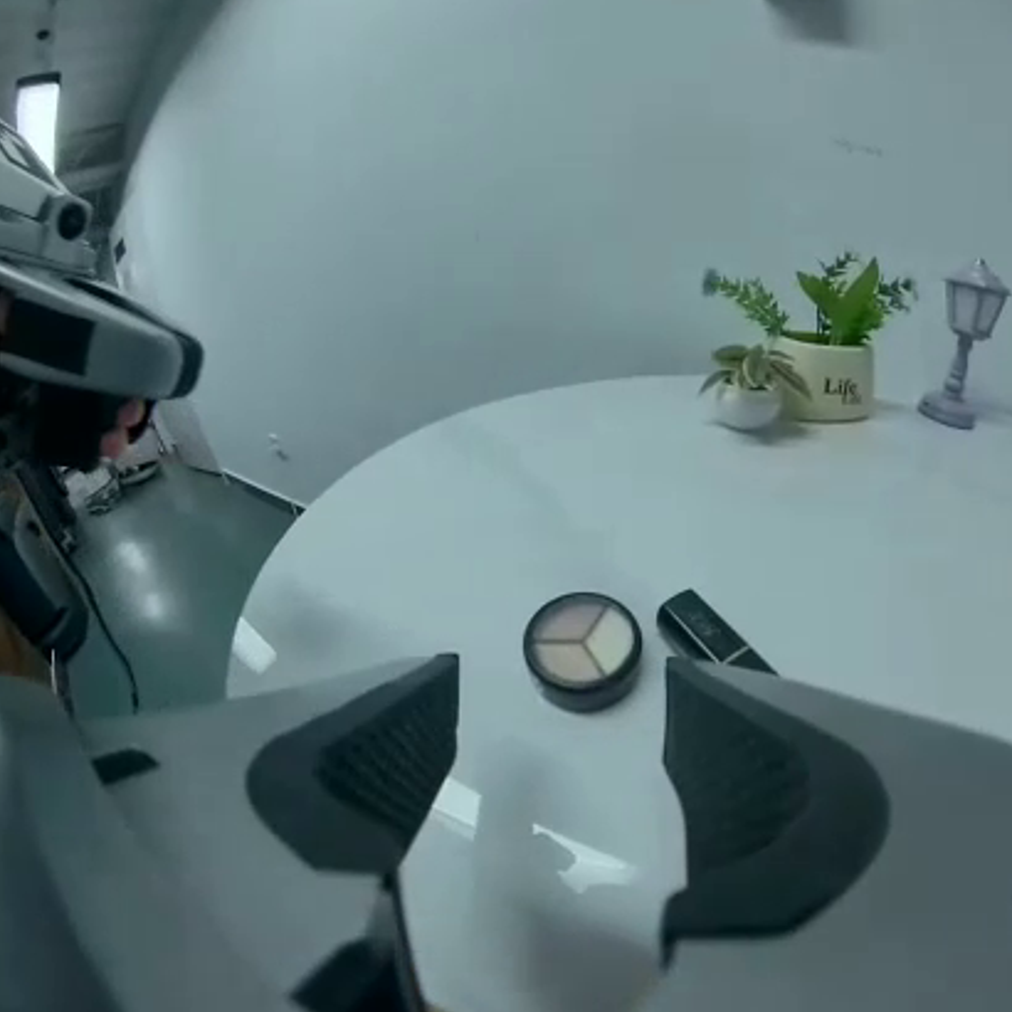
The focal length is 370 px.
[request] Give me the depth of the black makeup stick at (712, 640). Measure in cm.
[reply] 13.5 cm
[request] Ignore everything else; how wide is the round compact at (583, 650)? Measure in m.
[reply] 0.047 m
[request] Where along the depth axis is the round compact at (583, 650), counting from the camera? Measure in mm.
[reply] 144 mm
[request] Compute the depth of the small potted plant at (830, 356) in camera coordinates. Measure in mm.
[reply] 313 mm
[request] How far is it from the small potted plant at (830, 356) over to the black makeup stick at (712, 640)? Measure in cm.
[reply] 33.0 cm
